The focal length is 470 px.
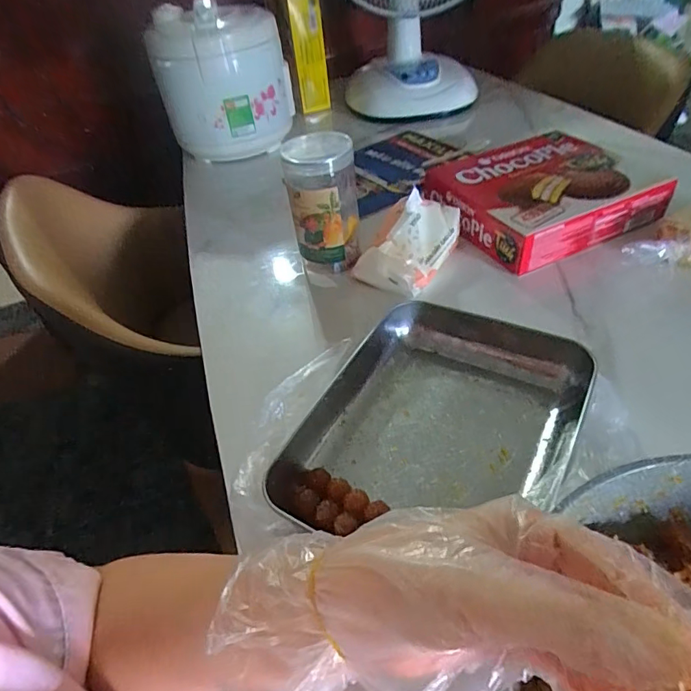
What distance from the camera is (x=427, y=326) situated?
48.0 centimetres

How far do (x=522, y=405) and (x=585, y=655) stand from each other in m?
0.288

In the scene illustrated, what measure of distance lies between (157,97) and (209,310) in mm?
683

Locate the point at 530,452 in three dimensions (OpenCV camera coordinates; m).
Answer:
(0.153, 0.088, 0.387)

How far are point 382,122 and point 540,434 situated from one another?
0.793m

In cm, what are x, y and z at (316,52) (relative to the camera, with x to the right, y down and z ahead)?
(-5.8, -58.4, 94.0)

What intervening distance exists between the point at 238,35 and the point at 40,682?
844 millimetres

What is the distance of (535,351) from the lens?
433mm

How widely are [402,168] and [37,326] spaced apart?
153.4cm

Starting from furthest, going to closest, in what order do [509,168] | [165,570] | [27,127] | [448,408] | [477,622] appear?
[27,127]
[509,168]
[448,408]
[165,570]
[477,622]

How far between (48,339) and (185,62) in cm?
132.6

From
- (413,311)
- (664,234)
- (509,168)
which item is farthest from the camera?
(509,168)

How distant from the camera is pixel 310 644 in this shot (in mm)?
203

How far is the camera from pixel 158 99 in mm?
1035

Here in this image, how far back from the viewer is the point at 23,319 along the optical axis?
1.756 metres

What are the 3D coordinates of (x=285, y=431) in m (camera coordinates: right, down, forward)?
(-0.051, 0.072, 0.396)

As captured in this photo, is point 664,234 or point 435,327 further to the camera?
point 664,234

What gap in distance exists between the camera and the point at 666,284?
20.90 inches

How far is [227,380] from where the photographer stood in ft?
2.088

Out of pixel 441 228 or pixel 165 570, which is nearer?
pixel 165 570

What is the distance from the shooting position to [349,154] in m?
0.524

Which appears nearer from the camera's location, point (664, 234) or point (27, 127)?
point (664, 234)

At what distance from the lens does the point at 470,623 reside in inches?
6.59
